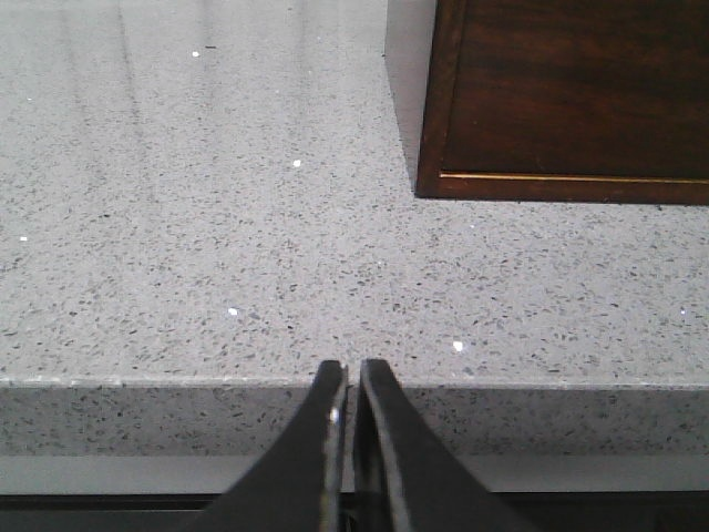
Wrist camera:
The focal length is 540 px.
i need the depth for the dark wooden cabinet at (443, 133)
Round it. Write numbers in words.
twenty-seven centimetres
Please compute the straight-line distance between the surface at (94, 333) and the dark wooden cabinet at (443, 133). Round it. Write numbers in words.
eighteen centimetres
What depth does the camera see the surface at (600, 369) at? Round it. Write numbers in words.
nineteen centimetres
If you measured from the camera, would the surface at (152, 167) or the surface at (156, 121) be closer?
the surface at (152, 167)
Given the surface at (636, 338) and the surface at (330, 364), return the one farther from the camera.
the surface at (636, 338)
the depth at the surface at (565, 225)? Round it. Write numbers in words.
twenty-seven centimetres
